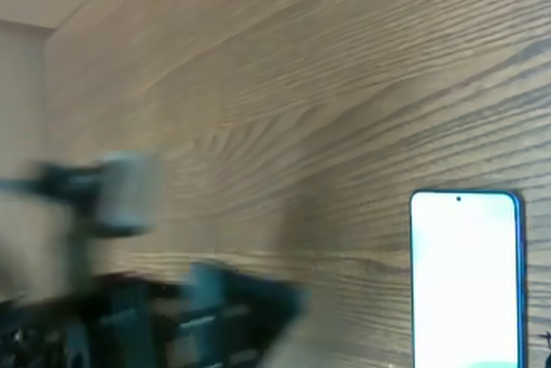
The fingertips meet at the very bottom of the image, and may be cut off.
Q1. Is the phone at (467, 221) to the gripper's left or to its right?
1. left
2. right
A1. 2

Q2. Along the gripper's forward direction, how far do the fingertips have left to the phone?
1. 198 mm
2. 108 mm
3. 59 mm
A2. 1

